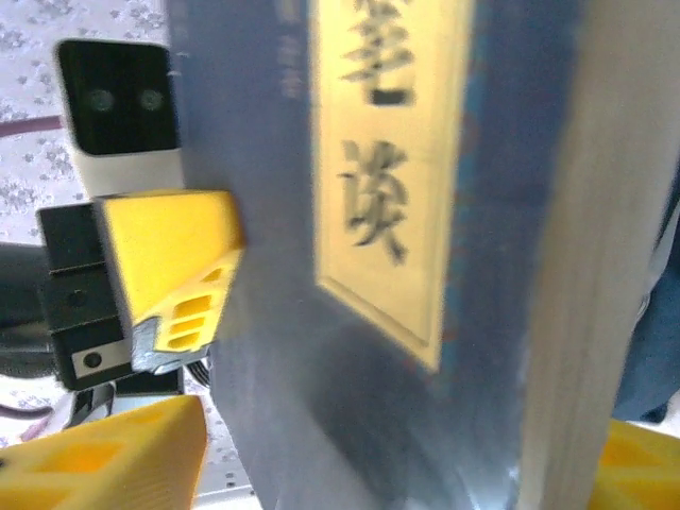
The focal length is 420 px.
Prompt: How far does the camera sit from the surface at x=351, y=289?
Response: About 65 mm

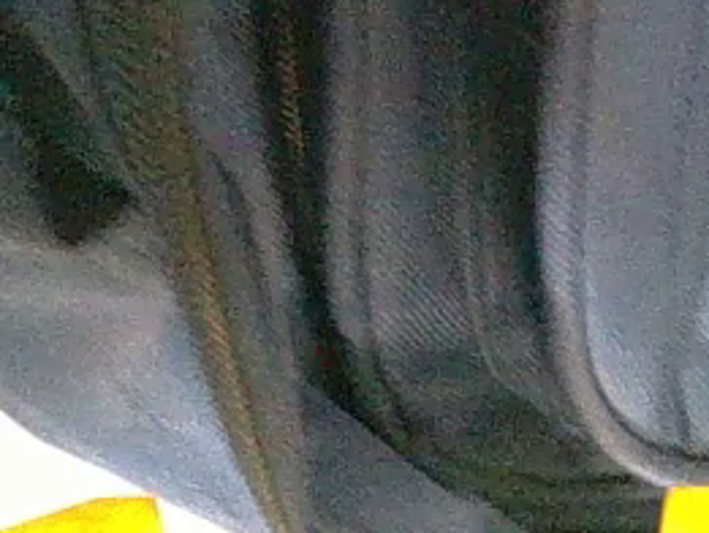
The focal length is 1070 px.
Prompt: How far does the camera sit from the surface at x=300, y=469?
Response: About 113 mm

